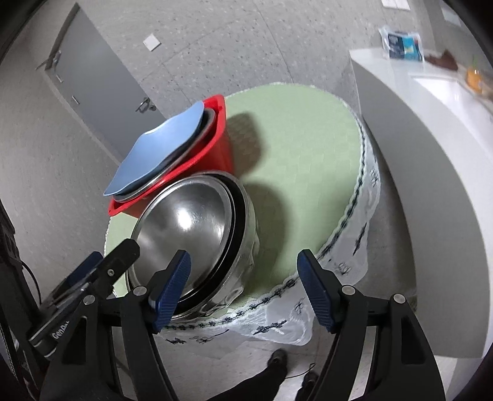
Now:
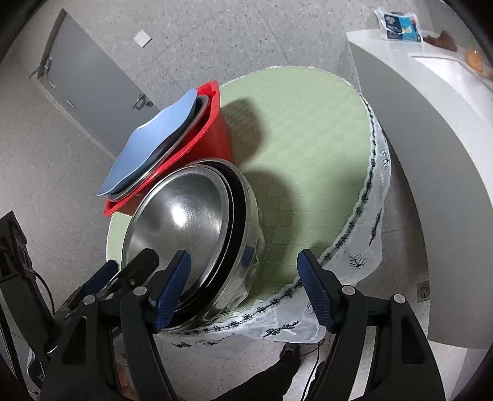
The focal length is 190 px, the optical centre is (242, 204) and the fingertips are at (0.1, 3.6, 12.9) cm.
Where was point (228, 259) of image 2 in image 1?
[228, 260]
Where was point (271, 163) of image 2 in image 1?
[269, 177]
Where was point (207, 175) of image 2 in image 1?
[212, 185]
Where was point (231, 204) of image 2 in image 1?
[233, 212]
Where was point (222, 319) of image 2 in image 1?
[217, 313]
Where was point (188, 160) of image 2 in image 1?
[194, 171]
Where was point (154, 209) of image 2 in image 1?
[160, 212]
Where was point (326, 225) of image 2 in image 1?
[313, 235]
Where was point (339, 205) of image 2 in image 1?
[326, 219]
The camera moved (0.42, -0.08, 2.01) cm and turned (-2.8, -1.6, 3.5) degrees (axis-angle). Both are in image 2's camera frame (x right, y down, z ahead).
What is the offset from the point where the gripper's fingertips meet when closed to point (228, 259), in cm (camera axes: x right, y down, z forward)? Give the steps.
In image 1: (228, 260)
Lens distortion: small
Without the rotation = (228, 260) rotated by (2.8, 1.6, -3.5) degrees = (237, 251)
Shift in x = 237 − 228 = 9 px, too small to triangulate
Estimated depth ≈ 9.9 cm
Right of the camera = (x − centre x) × depth / focal length = (228 − 242) × 9.9 / 190 = -0.7 cm
Down from the camera = (y − centre y) × depth / focal length = (259 − 204) × 9.9 / 190 = 2.9 cm
Offset = (right, down, depth) − fingertips = (-0.7, 2.9, 9.9) − (0.1, 3.6, 12.9) = (-0.8, -0.7, -3.0) cm
Between the fingers? maybe
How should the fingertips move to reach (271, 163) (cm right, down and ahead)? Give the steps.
In image 1: (269, 177)
Lens distortion: small
Without the rotation = (269, 177) rotated by (2.8, 1.6, -3.5) degrees = (273, 166)
Shift in y = 166 − 163 = 3 px, too small to triangulate
Estimated depth ≈ 19.6 cm
Right of the camera = (x − centre x) × depth / focal length = (271 − 242) × 19.6 / 190 = 3.0 cm
Down from the camera = (y − centre y) × depth / focal length = (163 − 204) × 19.6 / 190 = -4.2 cm
Offset = (right, down, depth) − fingertips = (3.0, -4.2, 19.6) − (0.1, 3.6, 12.9) = (2.9, -7.8, 6.7) cm
Between the fingers? no
